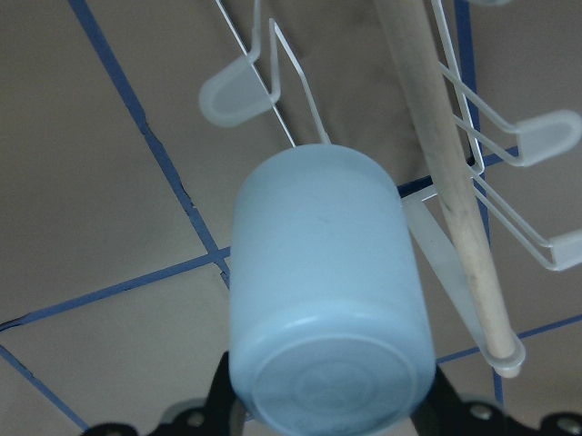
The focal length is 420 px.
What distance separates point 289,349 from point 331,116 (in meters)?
0.236

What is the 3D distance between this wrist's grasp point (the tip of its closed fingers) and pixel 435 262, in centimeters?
15.7

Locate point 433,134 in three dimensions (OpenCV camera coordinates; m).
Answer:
(0.049, -0.029, 0.147)

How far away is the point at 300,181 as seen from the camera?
0.146 meters

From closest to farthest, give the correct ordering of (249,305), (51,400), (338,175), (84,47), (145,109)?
1. (249,305)
2. (338,175)
3. (84,47)
4. (145,109)
5. (51,400)

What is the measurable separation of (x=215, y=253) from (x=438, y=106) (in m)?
0.271

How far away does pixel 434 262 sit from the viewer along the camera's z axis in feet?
0.951

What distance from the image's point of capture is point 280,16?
0.917ft

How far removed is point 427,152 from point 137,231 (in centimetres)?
27.3

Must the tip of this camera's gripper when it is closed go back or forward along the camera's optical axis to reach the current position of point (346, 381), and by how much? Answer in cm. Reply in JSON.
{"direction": "back", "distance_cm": 4.0}

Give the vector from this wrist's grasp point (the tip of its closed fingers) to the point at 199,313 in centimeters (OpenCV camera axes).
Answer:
(-10.3, 3.6, 25.2)

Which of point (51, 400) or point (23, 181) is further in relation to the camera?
point (51, 400)

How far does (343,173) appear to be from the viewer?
147 millimetres

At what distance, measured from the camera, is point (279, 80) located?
300 mm

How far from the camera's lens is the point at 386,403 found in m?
0.125

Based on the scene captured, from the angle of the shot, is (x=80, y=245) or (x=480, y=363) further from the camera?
(x=480, y=363)

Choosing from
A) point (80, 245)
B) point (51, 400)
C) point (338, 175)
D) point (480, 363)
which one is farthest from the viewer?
point (480, 363)

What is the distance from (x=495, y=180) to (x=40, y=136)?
363mm

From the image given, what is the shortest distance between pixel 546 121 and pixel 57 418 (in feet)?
1.789

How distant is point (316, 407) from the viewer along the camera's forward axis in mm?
126

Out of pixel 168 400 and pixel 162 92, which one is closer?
pixel 162 92

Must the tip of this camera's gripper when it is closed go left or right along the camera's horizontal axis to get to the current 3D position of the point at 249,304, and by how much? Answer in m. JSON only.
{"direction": "left", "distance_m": 0.024}

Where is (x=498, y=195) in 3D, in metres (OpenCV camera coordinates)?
(0.181, -0.020, 0.371)

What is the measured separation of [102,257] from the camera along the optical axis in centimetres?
36.6

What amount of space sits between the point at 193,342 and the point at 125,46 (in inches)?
11.24

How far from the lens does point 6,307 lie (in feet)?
1.262

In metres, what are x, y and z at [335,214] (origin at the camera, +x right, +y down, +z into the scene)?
(0.013, -0.001, 0.134)
